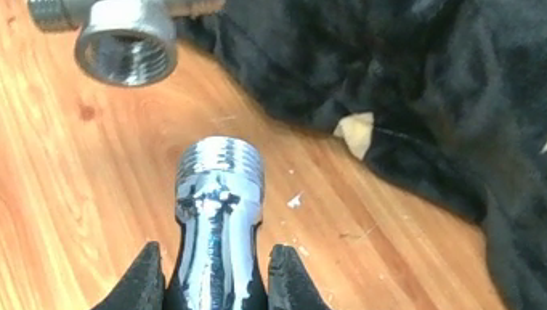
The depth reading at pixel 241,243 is 133 millimetres.
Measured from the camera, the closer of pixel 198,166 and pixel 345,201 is pixel 198,166.
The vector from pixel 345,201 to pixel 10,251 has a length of 232 millimetres.
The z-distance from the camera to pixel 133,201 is 476 millimetres.
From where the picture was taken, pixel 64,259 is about 437 millimetres away.
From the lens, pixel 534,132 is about 407 millimetres away.
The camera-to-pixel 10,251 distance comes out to 436 millimetres.
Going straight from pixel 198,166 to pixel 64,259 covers 324 millimetres.
